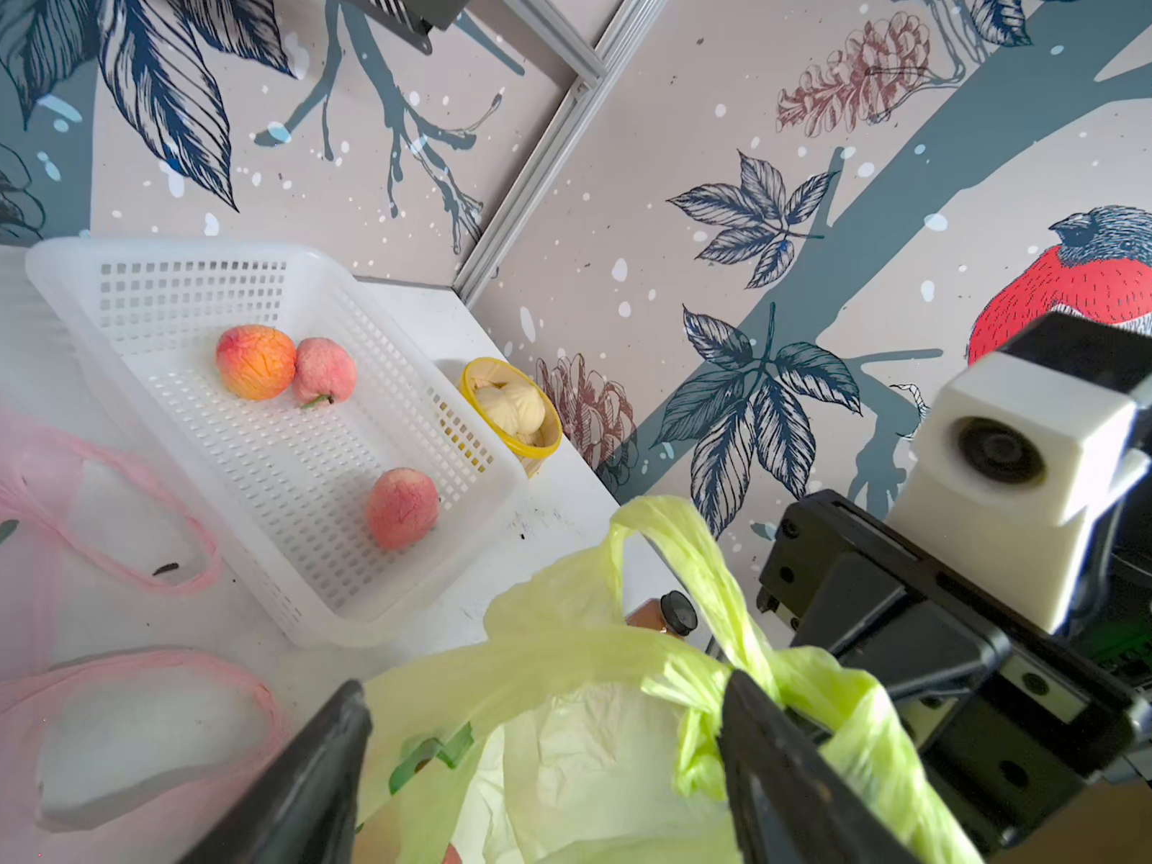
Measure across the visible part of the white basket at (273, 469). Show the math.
Actual size ≈ 35.2 cm
Edges: (152, 240), (438, 593)
Size in the image = sqrt((438 - 152)^2 + (593 - 240)^2) = 454 px
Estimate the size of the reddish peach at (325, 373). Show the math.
Actual size ≈ 5.9 cm
Edges: (325, 338), (325, 400)
Size in the image = 400 - 338 = 62 px
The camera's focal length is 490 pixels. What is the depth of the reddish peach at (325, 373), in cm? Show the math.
Distance = focal length * actual size / size in the image = 490 * 5.9 / 62 = 46.6 cm
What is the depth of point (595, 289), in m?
0.85
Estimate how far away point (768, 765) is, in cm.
7.5
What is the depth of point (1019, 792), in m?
0.15
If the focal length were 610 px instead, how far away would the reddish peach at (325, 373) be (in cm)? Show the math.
Distance = focal length * actual size / size in the image = 610 * 5.9 / 62 = 58.0 cm
